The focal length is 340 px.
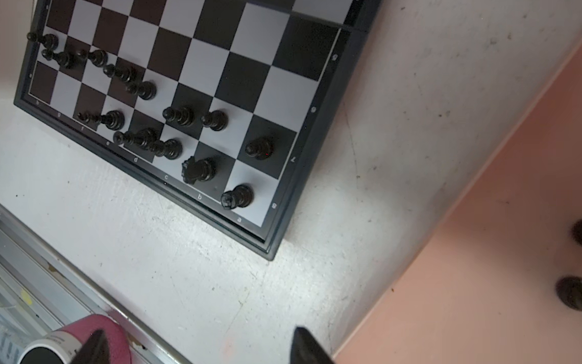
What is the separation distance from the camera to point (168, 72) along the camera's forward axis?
0.686 feet

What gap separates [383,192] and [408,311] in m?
0.059

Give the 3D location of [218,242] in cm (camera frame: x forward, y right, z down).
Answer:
(23.4, -5.0, 3.9)

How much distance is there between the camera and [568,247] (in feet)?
0.640

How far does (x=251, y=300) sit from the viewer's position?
23.3 cm

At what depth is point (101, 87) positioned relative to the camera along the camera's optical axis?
0.727ft

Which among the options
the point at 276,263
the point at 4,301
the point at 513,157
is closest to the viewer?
the point at 513,157

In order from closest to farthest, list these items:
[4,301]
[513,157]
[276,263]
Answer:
[513,157], [276,263], [4,301]

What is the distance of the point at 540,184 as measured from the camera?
0.195 meters

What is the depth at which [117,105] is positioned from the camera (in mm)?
220

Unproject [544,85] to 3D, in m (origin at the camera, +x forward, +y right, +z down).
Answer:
(0.192, 0.111, -0.043)

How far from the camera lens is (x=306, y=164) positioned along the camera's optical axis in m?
0.195

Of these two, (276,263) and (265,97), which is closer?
(265,97)

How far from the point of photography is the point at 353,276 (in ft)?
0.715

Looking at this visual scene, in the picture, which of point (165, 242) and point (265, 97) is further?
point (165, 242)

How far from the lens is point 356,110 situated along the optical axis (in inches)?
8.26

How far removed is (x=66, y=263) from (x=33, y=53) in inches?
6.74

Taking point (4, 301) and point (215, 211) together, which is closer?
point (215, 211)

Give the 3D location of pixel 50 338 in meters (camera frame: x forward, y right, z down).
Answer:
(0.210, -0.163, 0.102)

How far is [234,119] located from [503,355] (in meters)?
0.171

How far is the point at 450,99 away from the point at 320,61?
0.218 feet

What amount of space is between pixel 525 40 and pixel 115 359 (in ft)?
0.992

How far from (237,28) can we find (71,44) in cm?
13.8
